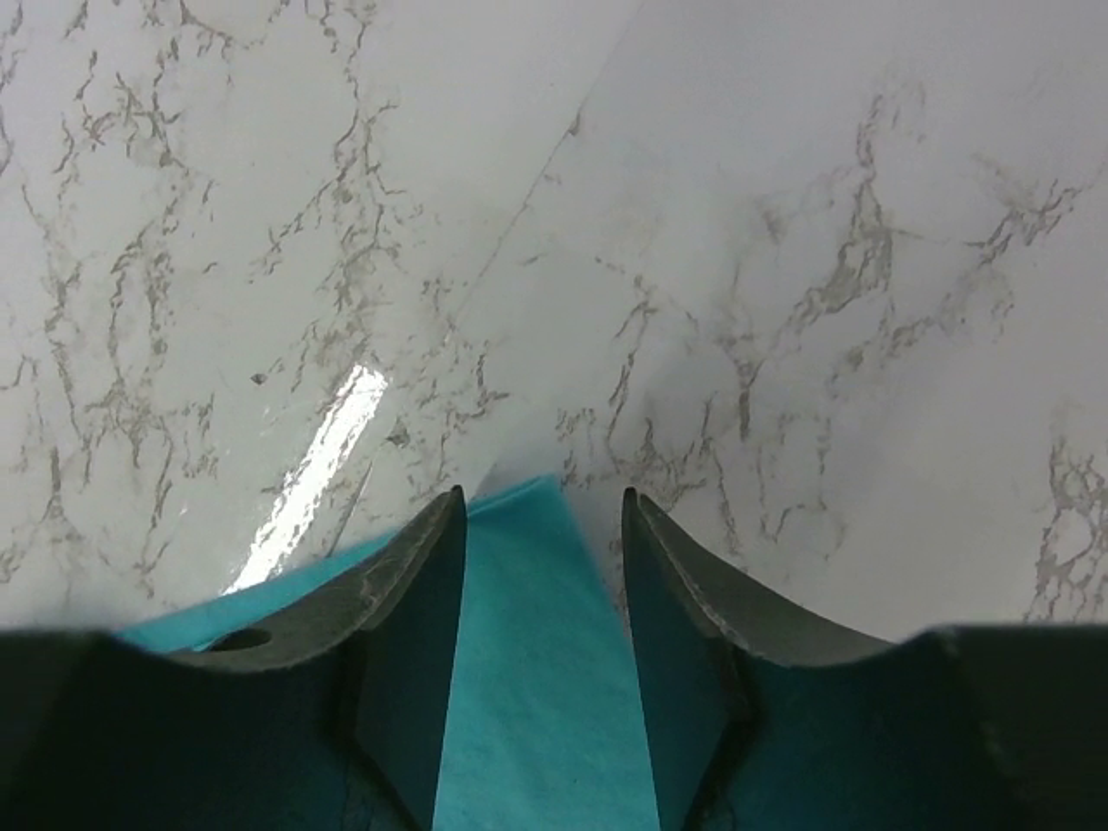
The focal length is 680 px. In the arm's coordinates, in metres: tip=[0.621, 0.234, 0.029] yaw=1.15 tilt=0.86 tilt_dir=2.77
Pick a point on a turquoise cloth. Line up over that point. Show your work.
Turquoise cloth: pixel (544, 752)
Going straight down, the gripper lands at: (545, 505)
Offset right in the image ≈ 0.000 m
Offset up in the image ≈ -0.059 m
Image right, in the arm's axes = (cos(yaw), sin(yaw)) = (cos(1.15), sin(1.15)) = (0.408, 0.913)
Image up, in the arm's axes = (-sin(yaw), cos(yaw)) = (-0.913, 0.408)
Move = offset right · image right + offset up · image up = 0.000 · (0.408, 0.913) + (-0.059) · (-0.913, 0.408) = (0.054, -0.024) m
Goal = tip + move = (0.621, 0.234) + (0.054, -0.024) = (0.675, 0.210) m
Length of the move = √(0.054² + (-0.024)²) = 0.059 m
Lined up before the move (within 0.02 m)? 0.059 ≥ 0.02, so no
